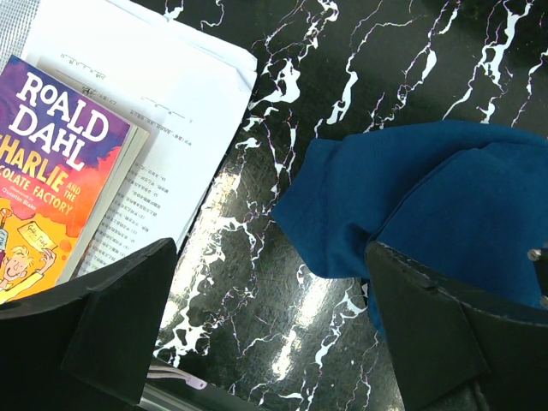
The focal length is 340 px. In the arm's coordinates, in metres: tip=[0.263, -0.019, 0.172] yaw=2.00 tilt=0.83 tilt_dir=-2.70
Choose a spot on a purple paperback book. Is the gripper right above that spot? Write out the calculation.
Purple paperback book: pixel (51, 171)
Where the gripper would land: (276, 224)
Gap right in the image ≈ -0.191 m
Gap up in the image ≈ 0.044 m
Image right, in the arm's axes = (cos(yaw), sin(yaw)) = (cos(2.00), sin(2.00)) = (-0.416, 0.909)
Image up, in the arm's axes = (-sin(yaw), cos(yaw)) = (-0.909, -0.416)
Move = gap right * image right + gap up * image up = -0.191 * (-0.416, 0.909) + 0.044 * (-0.909, -0.416) = (0.039, -0.192) m
Goal = tip + move = (0.263, -0.019) + (0.039, -0.192) = (0.302, -0.211) m
Distance to move = sqrt(0.039^2 + (-0.192)^2) = 0.196 m
Lined up (within 0.02 m)? 0.196 >= 0.02, so no
